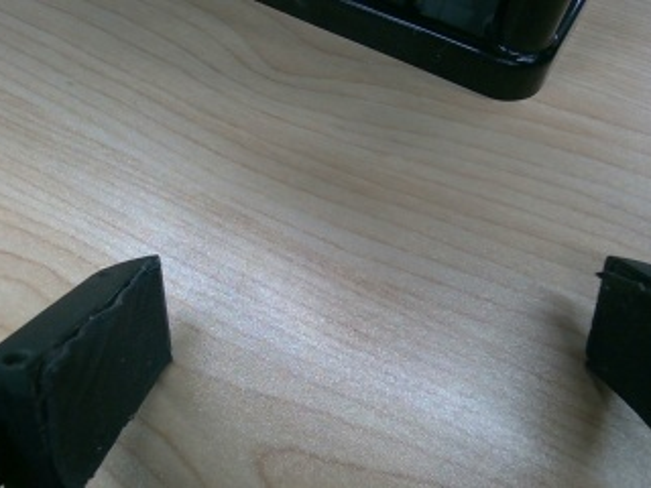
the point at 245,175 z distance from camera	121 millimeters.
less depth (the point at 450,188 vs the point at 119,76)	The point at 450,188.
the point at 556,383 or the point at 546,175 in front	The point at 556,383.
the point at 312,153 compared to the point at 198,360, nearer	The point at 198,360.
